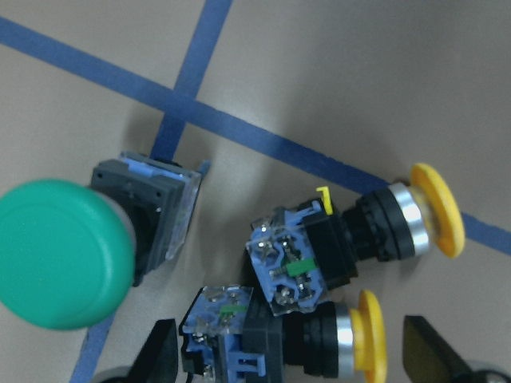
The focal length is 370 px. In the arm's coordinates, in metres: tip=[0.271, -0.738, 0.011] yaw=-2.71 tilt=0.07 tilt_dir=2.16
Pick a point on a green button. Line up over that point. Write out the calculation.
Green button: at (68, 259)
Where the gripper would land: (286, 325)
Error right in the picture ≈ -0.056 m
Error up in the picture ≈ 0.056 m
Picture right, in the arm's axes = (cos(yaw), sin(yaw)) = (cos(-2.71), sin(-2.71)) = (-0.908, -0.418)
Picture up, in the arm's axes = (-sin(yaw), cos(yaw)) = (0.418, -0.908)
Move = error right × picture right + error up × picture up = -0.056 × (-0.908, -0.418) + 0.056 × (0.418, -0.908) = (0.074, -0.027) m
New position = tip + move = (0.271, -0.738) + (0.074, -0.027) = (0.345, -0.765) m
Length of the move = √(0.074² + (-0.027)²) = 0.079 m
Lined up before the move (within 0.02 m)? 0.079 ≥ 0.02, so no
